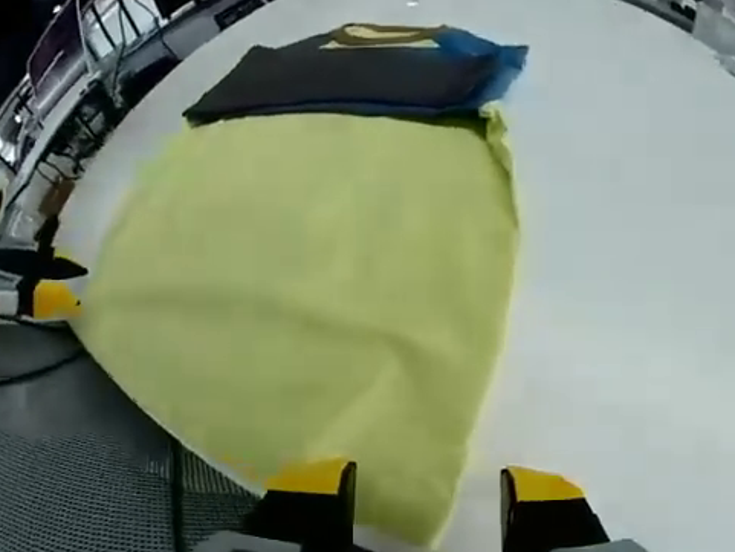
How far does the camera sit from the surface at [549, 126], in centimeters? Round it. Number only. 19
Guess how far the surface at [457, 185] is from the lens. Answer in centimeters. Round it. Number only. 17
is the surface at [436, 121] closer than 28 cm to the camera yep
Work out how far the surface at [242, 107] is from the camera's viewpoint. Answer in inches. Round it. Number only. 11
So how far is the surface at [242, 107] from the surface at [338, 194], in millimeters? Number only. 176
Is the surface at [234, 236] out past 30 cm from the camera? nope
